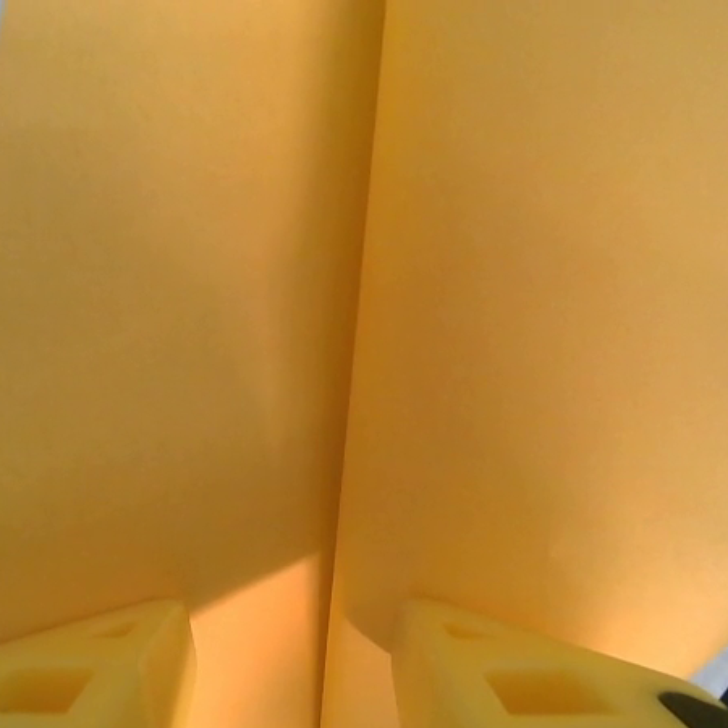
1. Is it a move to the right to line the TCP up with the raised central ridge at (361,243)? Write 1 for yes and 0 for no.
1
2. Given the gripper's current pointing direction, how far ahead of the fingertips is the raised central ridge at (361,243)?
30 millimetres.
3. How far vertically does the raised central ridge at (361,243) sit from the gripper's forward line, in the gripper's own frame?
50 millimetres up.
